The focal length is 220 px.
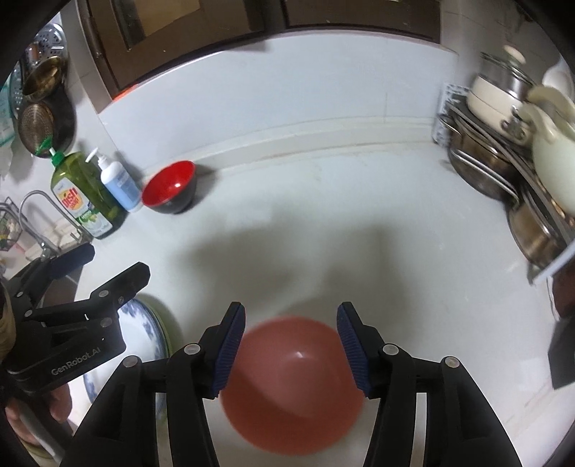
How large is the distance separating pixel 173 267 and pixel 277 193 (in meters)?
0.209

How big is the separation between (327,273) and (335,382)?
0.132 meters

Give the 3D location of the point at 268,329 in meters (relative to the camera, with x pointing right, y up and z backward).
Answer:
(-0.020, -0.074, -0.186)

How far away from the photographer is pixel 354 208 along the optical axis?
12.67 inches

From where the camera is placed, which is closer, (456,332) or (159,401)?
(159,401)

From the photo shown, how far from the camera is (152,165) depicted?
1.296 ft

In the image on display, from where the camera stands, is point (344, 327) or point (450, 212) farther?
point (450, 212)

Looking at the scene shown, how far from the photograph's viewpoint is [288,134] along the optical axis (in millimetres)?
388

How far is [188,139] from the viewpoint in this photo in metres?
0.368

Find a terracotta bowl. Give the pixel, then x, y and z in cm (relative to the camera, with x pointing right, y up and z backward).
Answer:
[293, 381], at (0.2, -13.5, -19.2)

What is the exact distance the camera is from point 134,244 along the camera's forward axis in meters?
0.354

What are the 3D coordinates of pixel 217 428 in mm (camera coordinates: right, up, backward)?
(-84, -207, -179)

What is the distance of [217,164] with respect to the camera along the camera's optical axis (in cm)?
41.6

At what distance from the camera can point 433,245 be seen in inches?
10.51

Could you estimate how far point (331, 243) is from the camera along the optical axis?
0.964 ft

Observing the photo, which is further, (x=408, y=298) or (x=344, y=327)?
(x=408, y=298)

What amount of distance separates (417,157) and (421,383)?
44.6 centimetres

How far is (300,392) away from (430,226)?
11.20 inches
